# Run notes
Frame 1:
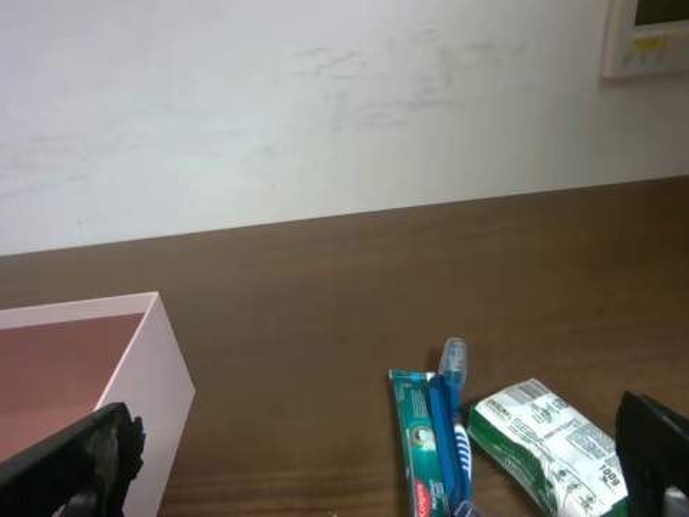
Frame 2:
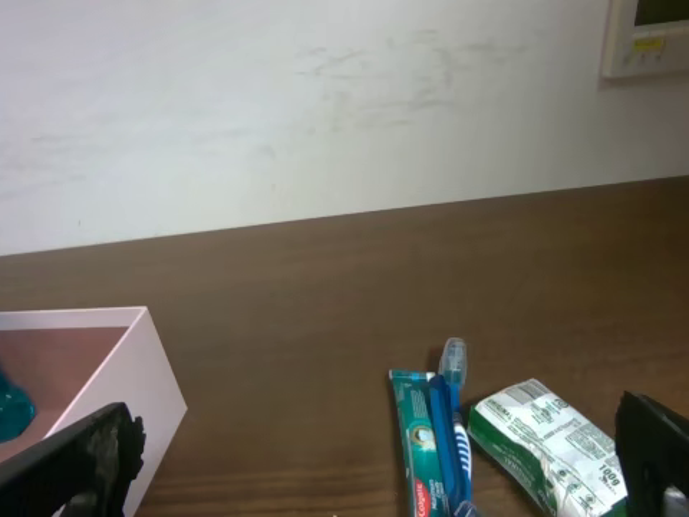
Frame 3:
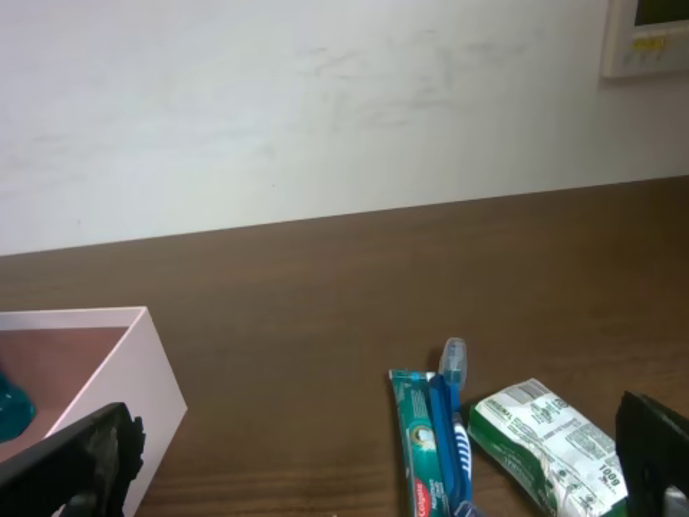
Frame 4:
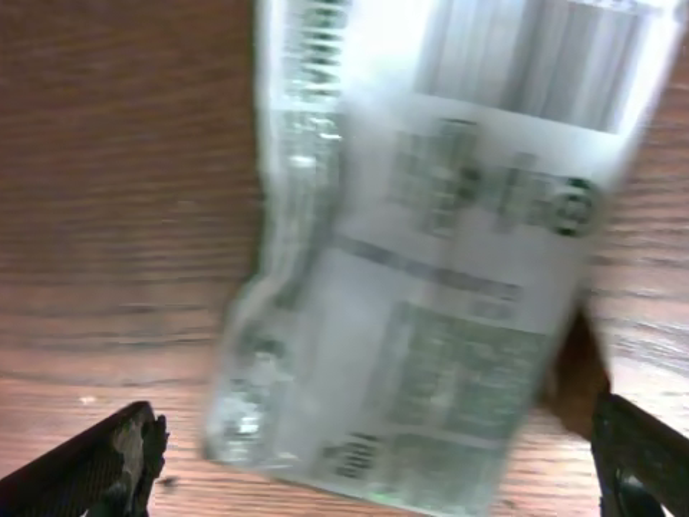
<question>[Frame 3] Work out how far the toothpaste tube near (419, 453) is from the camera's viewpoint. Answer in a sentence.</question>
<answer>The z-distance from the camera to the toothpaste tube near (419, 453) is 26.7 cm.</answer>
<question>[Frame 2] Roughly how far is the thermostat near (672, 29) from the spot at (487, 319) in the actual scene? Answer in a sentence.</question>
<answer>The vector from the thermostat near (672, 29) to the spot at (487, 319) has a length of 42.6 cm.</answer>
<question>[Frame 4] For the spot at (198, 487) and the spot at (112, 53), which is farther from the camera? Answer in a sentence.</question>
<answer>Of the pair the spot at (198, 487) and the spot at (112, 53), the one farther out is the spot at (198, 487).</answer>
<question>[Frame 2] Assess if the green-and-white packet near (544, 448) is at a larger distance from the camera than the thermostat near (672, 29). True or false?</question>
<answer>false</answer>
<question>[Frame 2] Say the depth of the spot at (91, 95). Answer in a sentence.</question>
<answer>The spot at (91, 95) lies at roughly 54.8 cm from the camera.</answer>
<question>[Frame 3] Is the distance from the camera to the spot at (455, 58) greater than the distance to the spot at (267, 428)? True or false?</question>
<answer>true</answer>
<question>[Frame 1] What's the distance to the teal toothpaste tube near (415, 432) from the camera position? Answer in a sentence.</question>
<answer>The teal toothpaste tube near (415, 432) is at a depth of 28.1 cm.</answer>
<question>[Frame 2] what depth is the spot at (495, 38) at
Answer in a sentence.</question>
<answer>The depth at the spot at (495, 38) is 52.9 cm.</answer>
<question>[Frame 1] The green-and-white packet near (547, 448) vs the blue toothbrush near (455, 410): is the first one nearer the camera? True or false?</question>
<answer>true</answer>
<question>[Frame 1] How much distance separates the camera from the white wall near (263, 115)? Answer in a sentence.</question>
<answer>The camera sees the white wall near (263, 115) at a depth of 56.4 cm.</answer>
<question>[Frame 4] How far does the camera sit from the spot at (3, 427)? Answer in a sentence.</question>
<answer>The distance from the camera to the spot at (3, 427) is 13.8 cm.</answer>
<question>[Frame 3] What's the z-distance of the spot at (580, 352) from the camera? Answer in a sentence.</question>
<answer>The spot at (580, 352) lies at roughly 34.7 cm from the camera.</answer>
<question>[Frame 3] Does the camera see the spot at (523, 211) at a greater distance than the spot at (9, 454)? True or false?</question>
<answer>true</answer>
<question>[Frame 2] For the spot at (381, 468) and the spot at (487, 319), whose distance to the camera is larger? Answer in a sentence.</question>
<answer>From the camera's viewpoint, the farther of the spot at (381, 468) and the spot at (487, 319) is the spot at (487, 319).</answer>
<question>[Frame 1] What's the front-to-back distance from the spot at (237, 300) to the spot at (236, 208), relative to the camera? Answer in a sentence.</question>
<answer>The difference in camera distance, the spot at (236, 208) minus the spot at (237, 300), is 15.0 cm.</answer>
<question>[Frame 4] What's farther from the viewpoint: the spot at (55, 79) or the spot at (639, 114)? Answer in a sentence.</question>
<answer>Seen from the camera, of the spot at (55, 79) and the spot at (639, 114) the further one is the spot at (55, 79).</answer>
